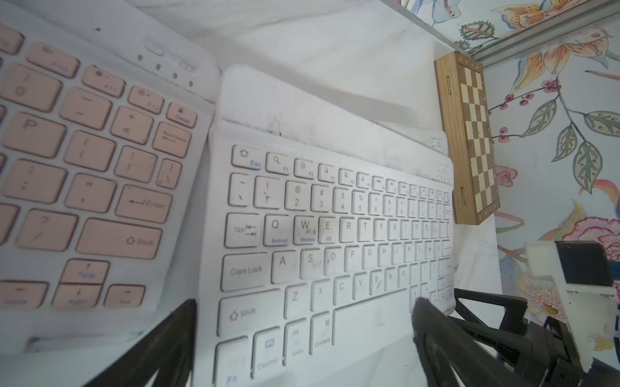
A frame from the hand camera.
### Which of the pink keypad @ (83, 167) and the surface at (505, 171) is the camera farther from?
the surface at (505, 171)

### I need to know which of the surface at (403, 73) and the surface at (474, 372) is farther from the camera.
the surface at (403, 73)

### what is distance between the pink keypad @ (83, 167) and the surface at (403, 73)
31.0 cm

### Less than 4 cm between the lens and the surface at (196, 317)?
no

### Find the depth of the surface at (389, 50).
25.8 cm

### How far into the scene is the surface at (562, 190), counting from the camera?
43.5 cm

